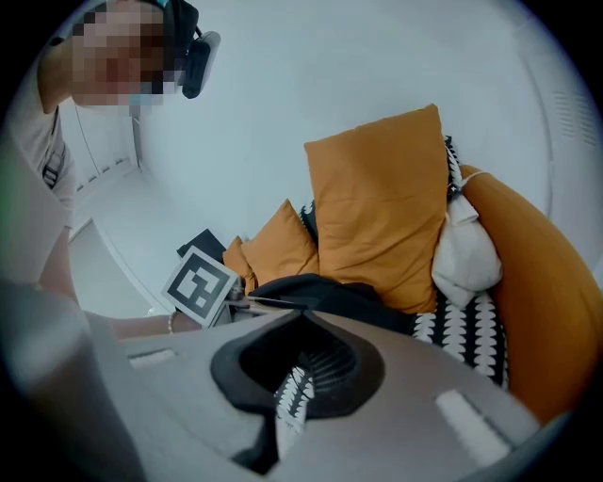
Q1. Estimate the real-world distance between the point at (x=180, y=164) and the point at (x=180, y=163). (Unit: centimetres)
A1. 1.2 cm

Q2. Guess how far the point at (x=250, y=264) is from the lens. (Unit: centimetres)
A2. 81.3 cm

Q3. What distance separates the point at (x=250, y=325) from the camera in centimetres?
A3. 8.0 cm

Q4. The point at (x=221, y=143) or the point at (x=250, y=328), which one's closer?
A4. the point at (x=250, y=328)

